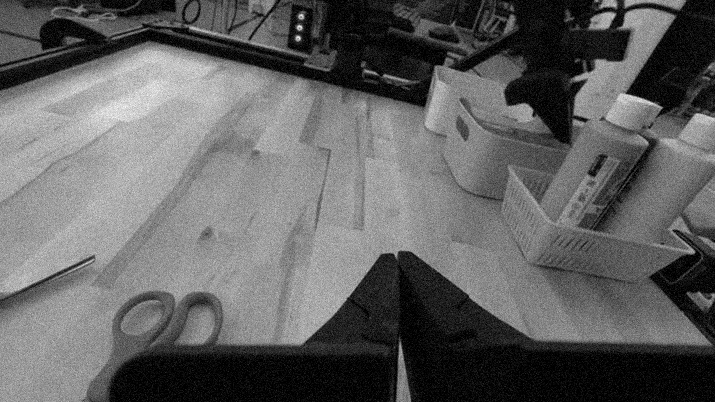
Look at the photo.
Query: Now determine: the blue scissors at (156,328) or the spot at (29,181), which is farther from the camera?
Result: the spot at (29,181)
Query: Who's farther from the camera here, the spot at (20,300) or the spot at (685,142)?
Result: the spot at (685,142)
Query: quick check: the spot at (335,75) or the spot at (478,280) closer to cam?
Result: the spot at (478,280)
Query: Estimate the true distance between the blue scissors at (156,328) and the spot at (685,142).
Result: around 0.425 metres
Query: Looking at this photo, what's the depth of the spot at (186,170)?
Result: around 0.352 metres
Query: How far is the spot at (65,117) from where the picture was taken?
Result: around 0.378 metres
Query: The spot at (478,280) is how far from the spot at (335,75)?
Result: around 0.516 metres
